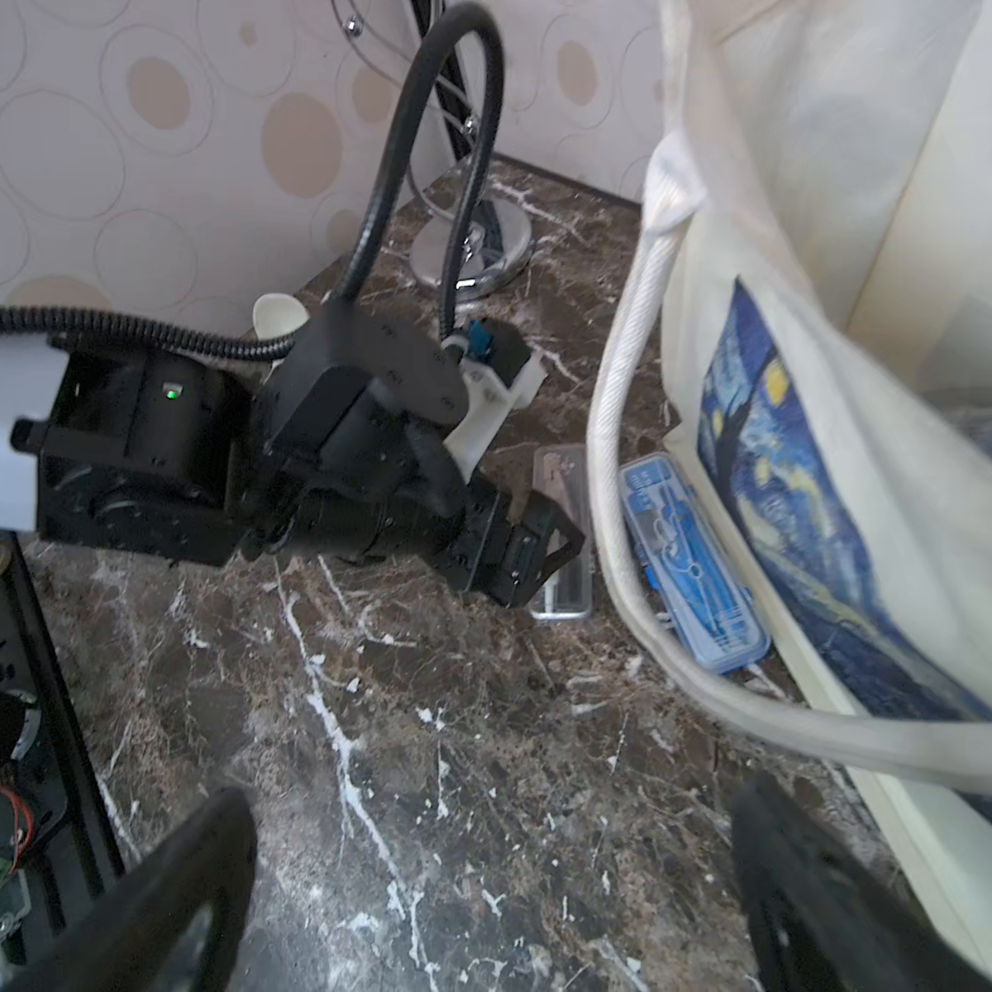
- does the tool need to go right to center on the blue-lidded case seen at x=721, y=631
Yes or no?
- Yes.
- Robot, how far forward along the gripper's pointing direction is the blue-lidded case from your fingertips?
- 0.216 metres.
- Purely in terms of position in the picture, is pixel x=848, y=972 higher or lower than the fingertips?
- Lower.
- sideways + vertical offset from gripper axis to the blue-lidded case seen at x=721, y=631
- Right 0.144 metres; down 0.143 metres.
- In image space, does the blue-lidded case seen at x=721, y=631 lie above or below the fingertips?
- Above.
